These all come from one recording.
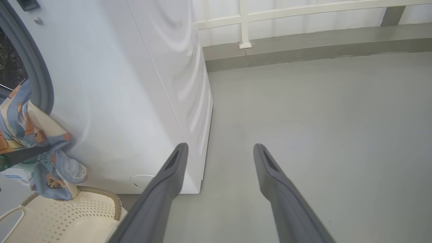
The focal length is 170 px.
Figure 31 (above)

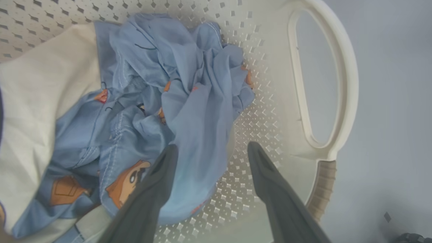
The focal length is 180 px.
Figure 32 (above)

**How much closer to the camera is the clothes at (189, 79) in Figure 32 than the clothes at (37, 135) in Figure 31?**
13.7 cm

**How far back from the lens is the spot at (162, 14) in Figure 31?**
28.3 cm

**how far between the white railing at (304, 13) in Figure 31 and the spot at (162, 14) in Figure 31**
93.8 cm

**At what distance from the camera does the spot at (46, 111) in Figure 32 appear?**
15.1 cm

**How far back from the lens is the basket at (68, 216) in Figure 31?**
43.2 cm

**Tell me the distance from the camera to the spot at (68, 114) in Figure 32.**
16.2 cm

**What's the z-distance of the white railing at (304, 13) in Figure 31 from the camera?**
86.8 cm

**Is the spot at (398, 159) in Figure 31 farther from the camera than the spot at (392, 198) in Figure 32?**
yes

